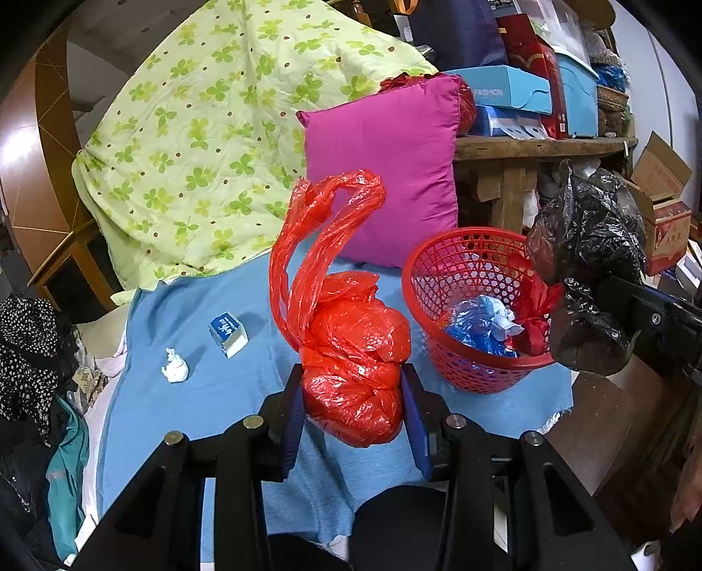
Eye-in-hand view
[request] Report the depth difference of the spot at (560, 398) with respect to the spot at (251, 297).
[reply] -31.0 centimetres
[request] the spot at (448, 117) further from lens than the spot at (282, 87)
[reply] no
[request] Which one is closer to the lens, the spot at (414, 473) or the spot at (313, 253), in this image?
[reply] the spot at (313, 253)
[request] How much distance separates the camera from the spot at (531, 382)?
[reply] 32.0 centimetres
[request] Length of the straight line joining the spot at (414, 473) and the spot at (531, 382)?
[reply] 21.4 centimetres
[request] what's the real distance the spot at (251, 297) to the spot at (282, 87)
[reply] 66.8 centimetres
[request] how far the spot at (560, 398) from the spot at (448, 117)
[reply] 48.4 centimetres
